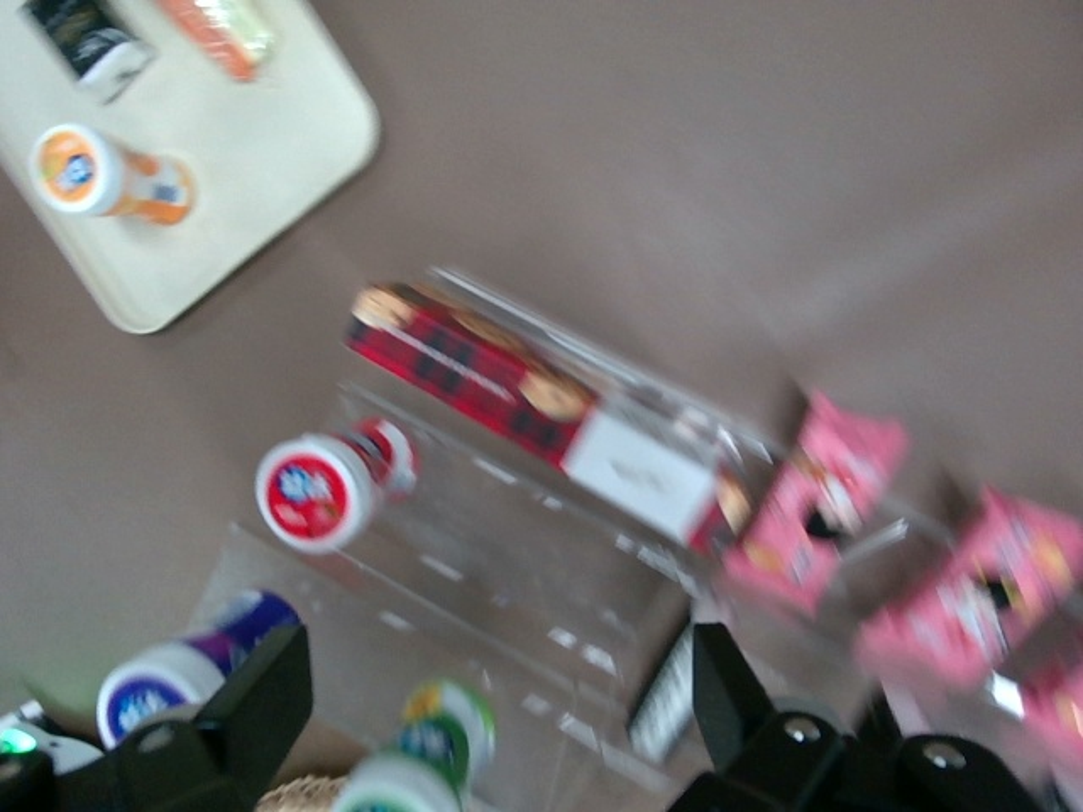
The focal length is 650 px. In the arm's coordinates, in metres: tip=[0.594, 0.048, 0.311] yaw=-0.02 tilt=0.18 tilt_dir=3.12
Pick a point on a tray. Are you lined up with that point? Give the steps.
Tray: at (256, 186)
Spot straight below the gripper: (597, 459)
Error right in the image ≈ -0.262 m
Error up in the image ≈ 0.178 m
Image right, in the arm's axes = (cos(yaw), sin(yaw)) = (cos(-0.02), sin(-0.02)) = (1.000, -0.020)
Image up, in the arm's axes = (-sin(yaw), cos(yaw)) = (0.020, 1.000)
Move = error right * image right + error up * image up = -0.262 * (1.000, -0.020) + 0.178 * (0.020, 1.000) = (-0.258, 0.183) m
Goal = tip + move = (0.594, 0.048) + (-0.258, 0.183) = (0.336, 0.231) m
Distance to move = sqrt((-0.258)^2 + 0.183^2) = 0.316 m
Lined up (within 0.02 m)? 0.316 >= 0.02, so no
